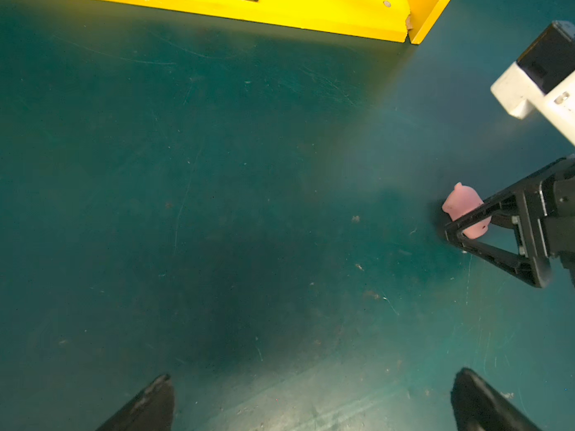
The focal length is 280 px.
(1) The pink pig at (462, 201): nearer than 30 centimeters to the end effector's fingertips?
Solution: yes
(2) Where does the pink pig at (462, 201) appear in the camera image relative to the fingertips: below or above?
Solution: above
